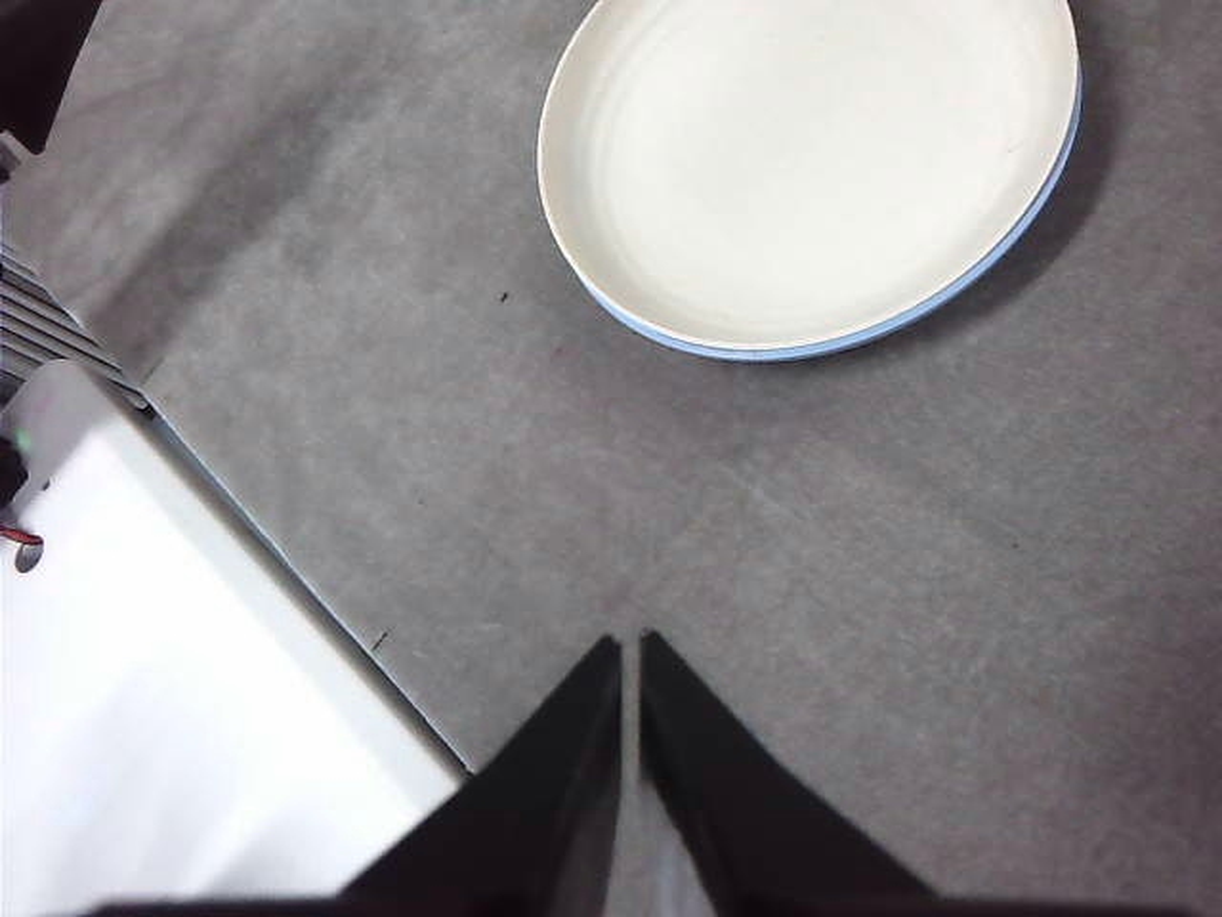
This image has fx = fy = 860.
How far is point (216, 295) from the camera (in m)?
0.462
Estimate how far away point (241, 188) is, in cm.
48.7
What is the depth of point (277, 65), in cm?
51.6
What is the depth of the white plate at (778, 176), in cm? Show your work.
True size ≈ 19.6 cm
Edge pixels: (539, 179), (1054, 179)
Size in pixels = 1054 - 539 = 515 px
Depth = focal length * true size / size in pixels = 860 * 19.6 / 515 = 32.7 cm
